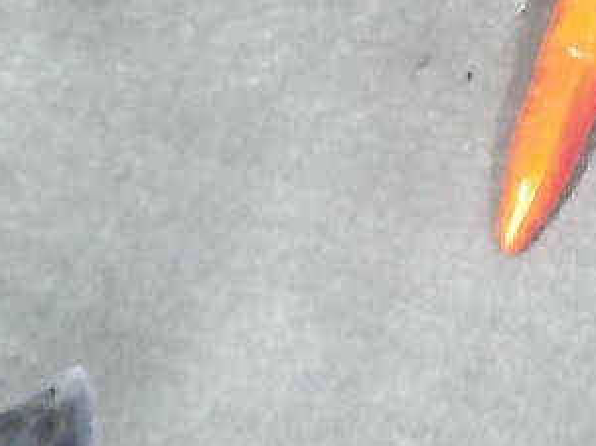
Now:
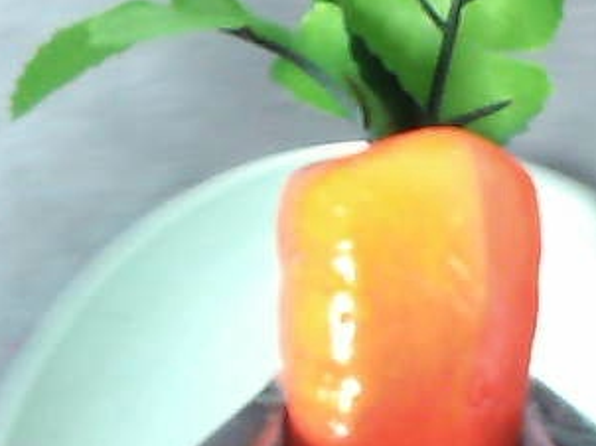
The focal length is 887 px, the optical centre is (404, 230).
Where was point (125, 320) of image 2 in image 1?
[29, 112]
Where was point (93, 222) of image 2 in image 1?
out of view
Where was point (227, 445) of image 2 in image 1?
on the gripper
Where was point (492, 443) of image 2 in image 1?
moved
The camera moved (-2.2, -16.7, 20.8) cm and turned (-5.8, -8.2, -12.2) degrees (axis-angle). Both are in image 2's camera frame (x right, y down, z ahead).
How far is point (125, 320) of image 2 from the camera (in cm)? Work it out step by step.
Match in image 1: (29, 112)
Lens distortion: small
With the camera's turn undone = (29, 112) rotated by (5.8, 8.2, 12.2) degrees = (205, -35)
Shift in y = -35 - 320 = -355 px
Pixels from centre = -35 - 230 = -265 px
Depth = (focal length * move down - pixels from centre * move ahead) / shift = (887 * (-16.7) - (-265) * 20.8) / (-355) = (-14812.9 - (-5512)) / (-355) = -9300.9 / (-355) = 26.2 cm
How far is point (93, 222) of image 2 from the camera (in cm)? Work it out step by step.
Match in image 1: out of view, so can't triangulate
Depth: about 28.0 cm
